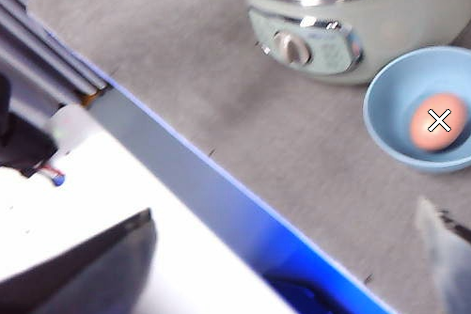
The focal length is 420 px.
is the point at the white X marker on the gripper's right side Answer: Yep.
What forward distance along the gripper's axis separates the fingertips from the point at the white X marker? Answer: Approximately 23.4 centimetres.
